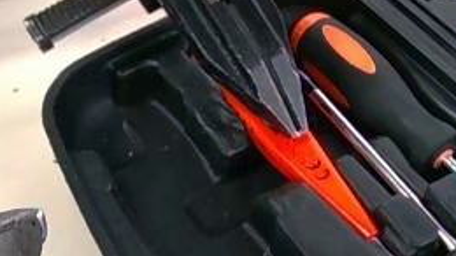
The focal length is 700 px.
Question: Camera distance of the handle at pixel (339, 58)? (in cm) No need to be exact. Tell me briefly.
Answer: 26 centimeters.

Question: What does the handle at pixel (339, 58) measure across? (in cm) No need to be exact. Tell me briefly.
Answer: The handle at pixel (339, 58): about 2 centimeters.

